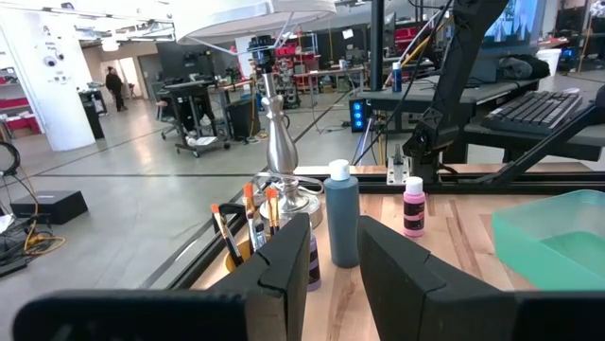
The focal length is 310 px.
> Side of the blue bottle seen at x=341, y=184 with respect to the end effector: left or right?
right
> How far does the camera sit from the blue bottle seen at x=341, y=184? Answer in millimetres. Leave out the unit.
424
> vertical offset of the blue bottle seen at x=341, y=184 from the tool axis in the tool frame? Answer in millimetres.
103 down
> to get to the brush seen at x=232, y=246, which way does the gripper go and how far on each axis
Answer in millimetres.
96 left, 145 down, 208 forward
